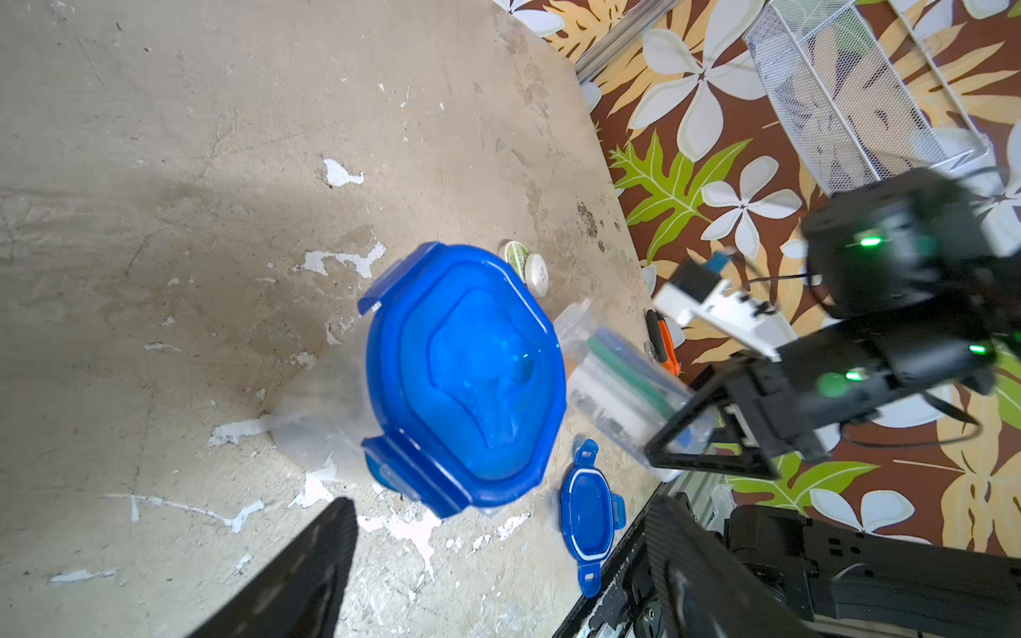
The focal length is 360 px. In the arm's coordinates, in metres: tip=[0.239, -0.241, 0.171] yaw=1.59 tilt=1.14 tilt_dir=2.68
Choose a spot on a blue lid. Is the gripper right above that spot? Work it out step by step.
Blue lid: pixel (462, 353)
Where the gripper would land: (476, 517)
Gap right in the image ≈ -0.009 m
Gap up in the image ≈ 0.045 m
Image right, in the arm's axes = (cos(yaw), sin(yaw)) = (cos(1.59), sin(1.59)) = (-0.019, 1.000)
Image up, in the arm's axes = (-sin(yaw), cos(yaw)) = (-1.000, -0.019)
Move = gap right × image right + gap up × image up = -0.009 × (-0.019, 1.000) + 0.045 × (-1.000, -0.019) = (-0.045, -0.010) m
Goal = tip + move = (0.239, -0.241) + (-0.045, -0.010) = (0.194, -0.251) m
Distance to move = √((-0.045)² + (-0.010)²) = 0.046 m
Lined up (within 0.02 m)? 0.046 ≥ 0.02, so no
